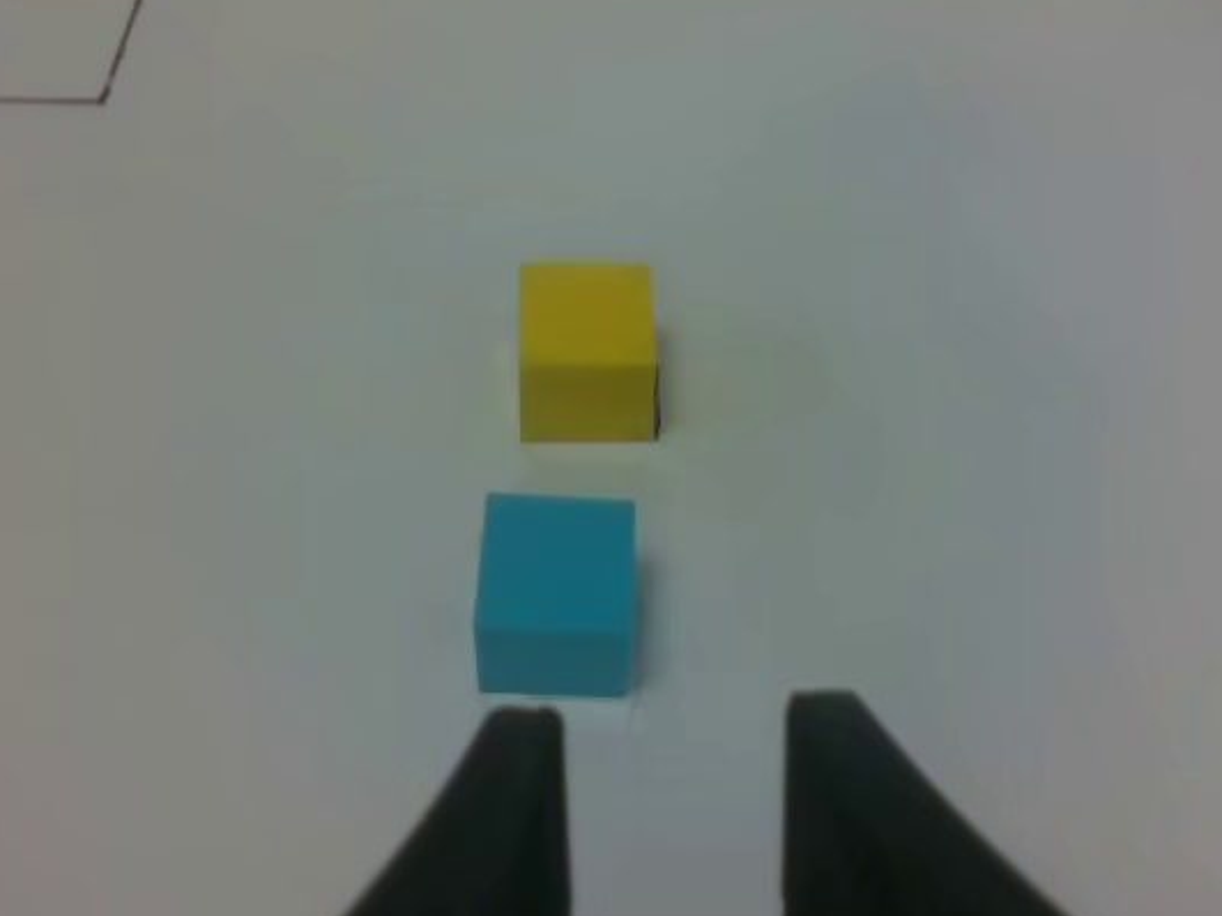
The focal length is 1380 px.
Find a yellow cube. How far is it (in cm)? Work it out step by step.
Pixel: (587, 353)
Endpoints: (587, 263), (587, 440)
Apparent size = 440 - 263 = 177 px
True size ≈ 5.5 cm
Depth = focal length · true size / apparent size = 1380 · 5.5 / 177 = 42.9 cm
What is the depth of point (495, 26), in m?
0.557
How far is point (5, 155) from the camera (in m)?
0.501
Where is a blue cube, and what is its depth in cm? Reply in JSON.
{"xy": [558, 594], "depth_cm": 36.0}
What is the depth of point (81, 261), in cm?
47.2
